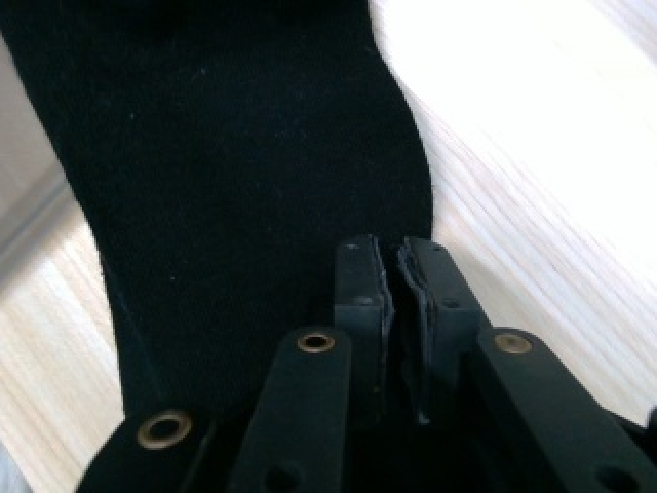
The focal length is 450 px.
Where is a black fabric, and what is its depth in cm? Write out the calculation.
Pixel: (220, 107)
Edge pixels: (86, 214), (405, 107)
Span in pixels = √((405 - 86)² + (214 - 107)²) = 336 px
Real span ≈ 8.4 cm
Depth = focal length · real span / span in pixels = 450 · 8.4 / 336 = 11.2 cm
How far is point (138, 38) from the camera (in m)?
0.110
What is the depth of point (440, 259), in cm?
8.1
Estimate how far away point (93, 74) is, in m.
0.111
